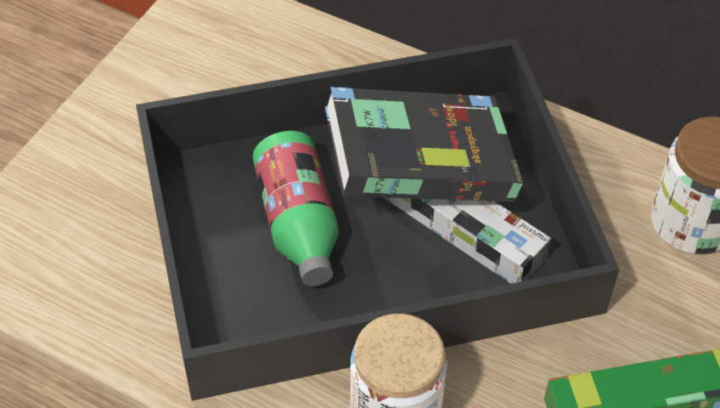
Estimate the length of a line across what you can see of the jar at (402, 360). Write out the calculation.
Actual size ≈ 7.9 cm
Endpoints: (351, 360), (446, 360)
Size in the image = 446 - 351 = 95 px
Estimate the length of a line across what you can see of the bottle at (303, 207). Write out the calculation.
Actual size ≈ 6.2 cm
Endpoints: (267, 217), (330, 200)
Size in the image = √((330 - 267)² + (217 - 200)²) = 65 px
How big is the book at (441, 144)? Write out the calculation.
Actual size ≈ 17.4 cm
Endpoints: (332, 141), (511, 147)
Size in the image = √((511 - 332)² + (147 - 141)²) = 179 px
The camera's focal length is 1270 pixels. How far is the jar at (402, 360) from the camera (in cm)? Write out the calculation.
Depth = focal length × actual size / size in the image = 1270 × 7.9 / 95 = 105.6 cm
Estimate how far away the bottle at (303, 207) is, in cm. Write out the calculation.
Depth = focal length × actual size / size in the image = 1270 × 6.2 / 65 = 121.1 cm
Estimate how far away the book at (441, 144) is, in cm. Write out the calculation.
Depth = focal length × actual size / size in the image = 1270 × 17.4 / 179 = 123.5 cm
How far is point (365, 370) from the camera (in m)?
1.05
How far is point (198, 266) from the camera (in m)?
1.24
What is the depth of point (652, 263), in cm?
125.4
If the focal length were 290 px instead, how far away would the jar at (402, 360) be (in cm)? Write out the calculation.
Depth = focal length × actual size / size in the image = 290 × 7.9 / 95 = 24.1 cm
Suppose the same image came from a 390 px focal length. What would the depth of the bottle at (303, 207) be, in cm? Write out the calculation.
Depth = focal length × actual size / size in the image = 390 × 6.2 / 65 = 37.2 cm
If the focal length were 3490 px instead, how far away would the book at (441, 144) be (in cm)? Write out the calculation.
Depth = focal length × actual size / size in the image = 3490 × 17.4 / 179 = 339.3 cm
